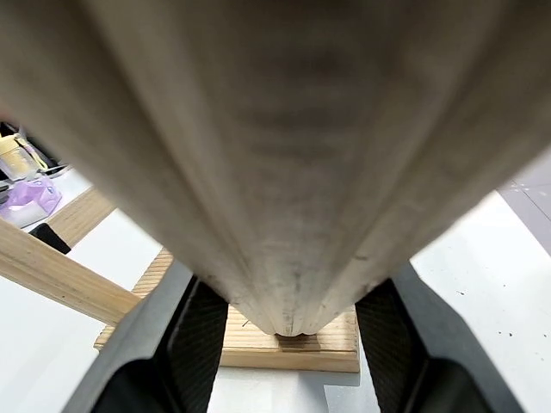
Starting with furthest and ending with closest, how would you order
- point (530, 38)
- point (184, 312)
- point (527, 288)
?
point (527, 288)
point (184, 312)
point (530, 38)

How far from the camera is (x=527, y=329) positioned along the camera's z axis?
173 millimetres

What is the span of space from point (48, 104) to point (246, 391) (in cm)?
19.9

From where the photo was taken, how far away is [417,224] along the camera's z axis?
0.163 feet

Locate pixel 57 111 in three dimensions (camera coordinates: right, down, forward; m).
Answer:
(-0.031, -0.015, 0.035)

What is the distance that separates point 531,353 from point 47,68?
0.815ft

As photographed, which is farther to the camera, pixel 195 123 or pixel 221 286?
pixel 221 286

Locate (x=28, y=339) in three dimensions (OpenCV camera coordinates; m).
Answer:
(-0.278, 0.127, 0.280)

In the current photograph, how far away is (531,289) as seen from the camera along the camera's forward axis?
193 millimetres

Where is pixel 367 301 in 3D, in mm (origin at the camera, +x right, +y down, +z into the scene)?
(24, 23, 76)

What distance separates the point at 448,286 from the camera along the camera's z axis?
0.700 ft

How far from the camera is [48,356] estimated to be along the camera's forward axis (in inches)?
10.08

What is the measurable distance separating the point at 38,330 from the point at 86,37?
0.383 meters

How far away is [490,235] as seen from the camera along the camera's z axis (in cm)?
24.2

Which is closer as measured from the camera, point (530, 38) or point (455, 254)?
point (530, 38)

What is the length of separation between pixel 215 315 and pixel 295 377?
136 mm

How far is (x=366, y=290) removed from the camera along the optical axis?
0.073 meters

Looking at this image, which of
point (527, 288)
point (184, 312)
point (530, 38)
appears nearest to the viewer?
point (530, 38)

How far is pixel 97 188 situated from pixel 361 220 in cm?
4.6

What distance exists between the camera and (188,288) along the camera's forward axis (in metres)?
0.066

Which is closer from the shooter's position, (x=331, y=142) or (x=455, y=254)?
(x=331, y=142)

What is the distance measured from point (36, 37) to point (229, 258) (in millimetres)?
46

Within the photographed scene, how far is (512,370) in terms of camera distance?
15.8 centimetres
